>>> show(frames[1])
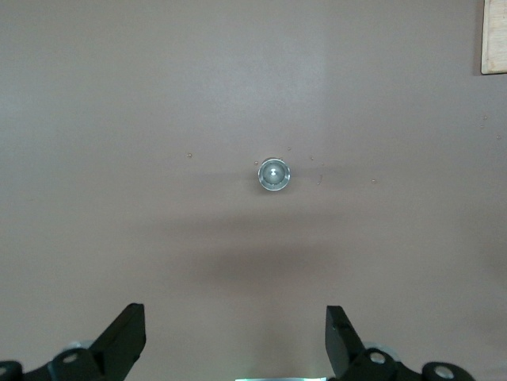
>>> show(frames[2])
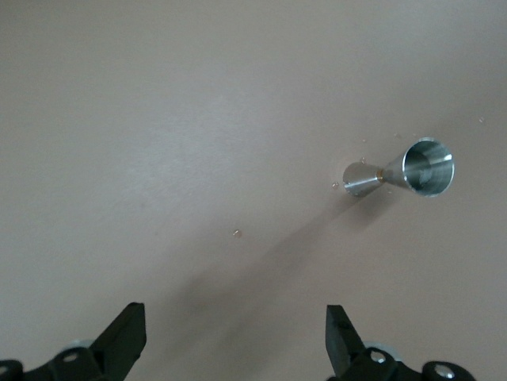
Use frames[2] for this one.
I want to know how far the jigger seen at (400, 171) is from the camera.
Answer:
9.9 inches
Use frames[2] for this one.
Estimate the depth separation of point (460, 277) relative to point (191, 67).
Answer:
2.2 inches
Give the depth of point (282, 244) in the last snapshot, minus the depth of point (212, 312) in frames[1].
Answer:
-11.7 inches
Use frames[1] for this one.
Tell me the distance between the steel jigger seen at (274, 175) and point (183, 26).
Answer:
12.1 inches
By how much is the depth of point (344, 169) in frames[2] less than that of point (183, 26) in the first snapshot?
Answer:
6.8 inches
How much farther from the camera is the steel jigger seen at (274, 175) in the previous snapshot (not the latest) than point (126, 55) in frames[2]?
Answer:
6.8 inches
